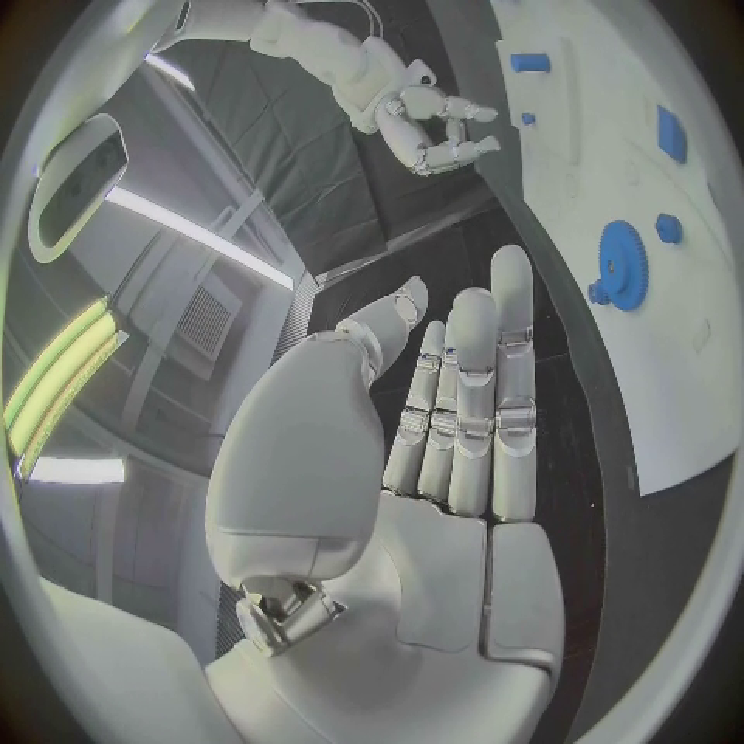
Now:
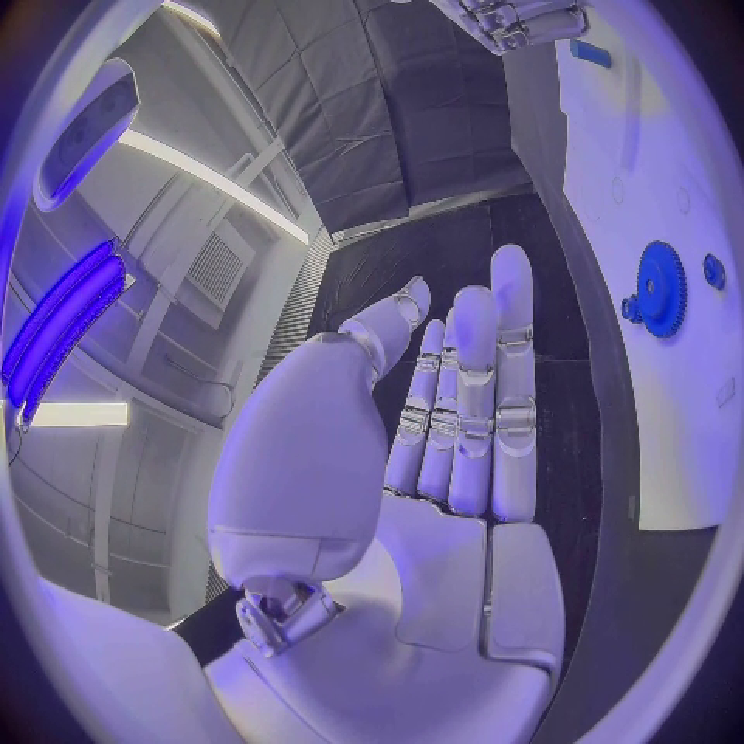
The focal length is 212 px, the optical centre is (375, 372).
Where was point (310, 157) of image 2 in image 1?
[289, 205]
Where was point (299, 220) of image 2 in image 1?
[283, 267]
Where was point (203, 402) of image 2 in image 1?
[199, 455]
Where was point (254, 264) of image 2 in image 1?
[242, 314]
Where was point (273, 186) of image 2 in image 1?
[256, 236]
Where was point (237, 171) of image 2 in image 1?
[220, 224]
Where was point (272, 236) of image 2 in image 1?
[257, 285]
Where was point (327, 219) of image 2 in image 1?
[310, 263]
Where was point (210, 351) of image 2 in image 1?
[202, 403]
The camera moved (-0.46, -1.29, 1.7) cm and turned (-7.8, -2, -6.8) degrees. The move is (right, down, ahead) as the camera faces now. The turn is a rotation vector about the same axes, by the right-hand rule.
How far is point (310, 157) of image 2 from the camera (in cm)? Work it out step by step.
Same point in image 1: (289, 205)
Lens distortion: too large to triangulate
Depth ≈ 84.9 cm
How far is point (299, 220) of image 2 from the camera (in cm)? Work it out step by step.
Same point in image 1: (283, 267)
Lens distortion: too large to triangulate
Depth ≈ 196.2 cm
